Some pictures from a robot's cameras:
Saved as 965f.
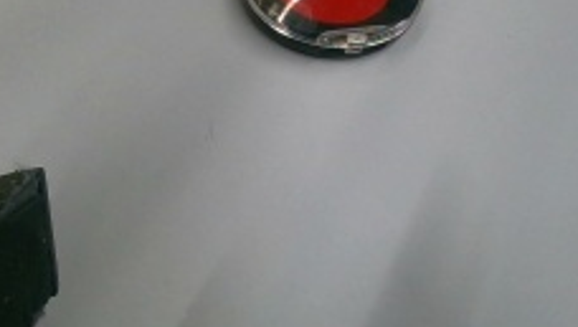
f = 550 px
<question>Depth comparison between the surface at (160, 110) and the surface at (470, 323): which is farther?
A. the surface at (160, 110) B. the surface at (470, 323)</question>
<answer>A</answer>
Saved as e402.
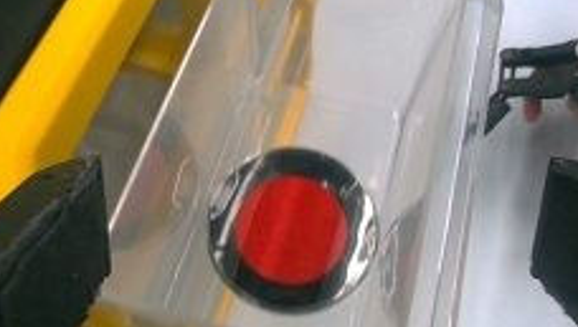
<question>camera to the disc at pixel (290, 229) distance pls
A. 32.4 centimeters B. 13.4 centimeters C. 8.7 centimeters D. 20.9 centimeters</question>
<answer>D</answer>
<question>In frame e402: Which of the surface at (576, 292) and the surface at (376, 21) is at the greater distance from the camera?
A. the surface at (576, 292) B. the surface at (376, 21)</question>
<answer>B</answer>
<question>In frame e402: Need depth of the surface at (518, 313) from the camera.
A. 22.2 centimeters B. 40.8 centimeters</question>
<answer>B</answer>
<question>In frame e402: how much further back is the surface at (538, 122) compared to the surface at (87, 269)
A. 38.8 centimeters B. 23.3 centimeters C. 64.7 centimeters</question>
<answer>A</answer>
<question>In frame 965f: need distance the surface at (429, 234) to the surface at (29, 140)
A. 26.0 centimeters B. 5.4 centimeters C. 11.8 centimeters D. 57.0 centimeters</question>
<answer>C</answer>
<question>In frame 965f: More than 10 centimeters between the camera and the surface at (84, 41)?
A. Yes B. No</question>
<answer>A</answer>
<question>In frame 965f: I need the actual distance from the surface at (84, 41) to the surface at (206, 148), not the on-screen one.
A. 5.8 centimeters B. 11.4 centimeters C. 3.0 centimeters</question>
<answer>A</answer>
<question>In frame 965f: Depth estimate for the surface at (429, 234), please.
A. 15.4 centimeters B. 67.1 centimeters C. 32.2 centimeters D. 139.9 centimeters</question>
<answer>A</answer>
